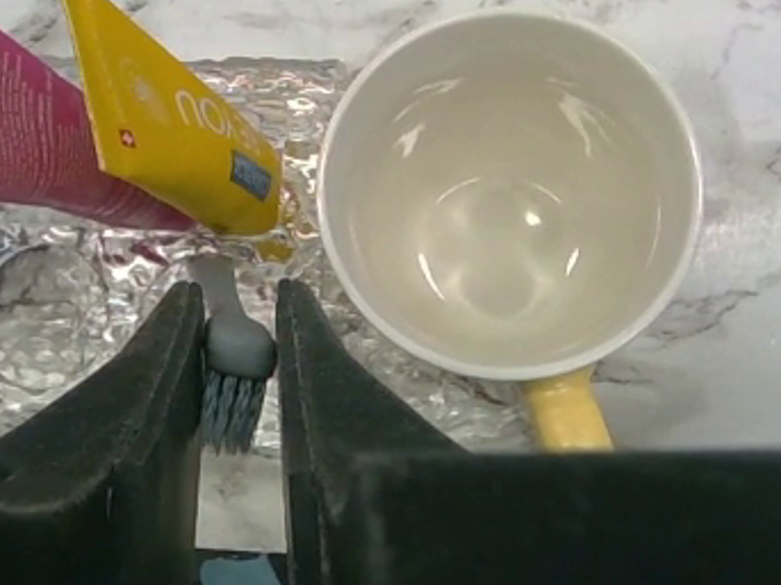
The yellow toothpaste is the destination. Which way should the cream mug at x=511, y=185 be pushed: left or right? Left.
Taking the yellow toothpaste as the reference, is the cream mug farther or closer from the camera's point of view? Farther.
